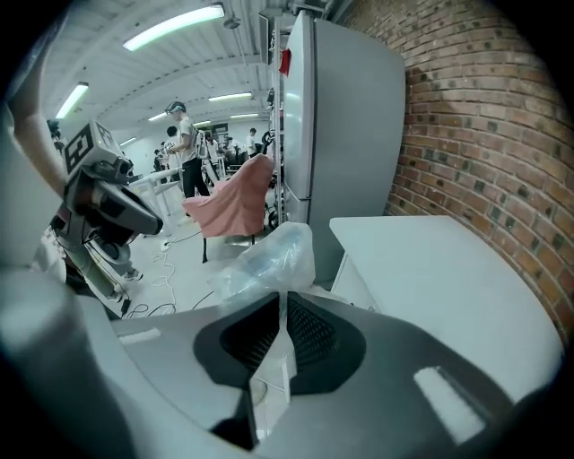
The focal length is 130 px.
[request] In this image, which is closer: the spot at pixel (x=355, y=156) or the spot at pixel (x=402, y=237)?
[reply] Looks like the spot at pixel (x=402, y=237).
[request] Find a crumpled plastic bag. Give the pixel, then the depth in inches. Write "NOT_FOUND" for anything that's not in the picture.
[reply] (x=266, y=256), 5 in
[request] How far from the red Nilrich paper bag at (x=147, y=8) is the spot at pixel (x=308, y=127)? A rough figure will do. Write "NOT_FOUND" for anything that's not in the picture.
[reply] NOT_FOUND
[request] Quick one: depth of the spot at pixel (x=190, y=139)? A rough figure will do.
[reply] The spot at pixel (x=190, y=139) sits about 56 in away.
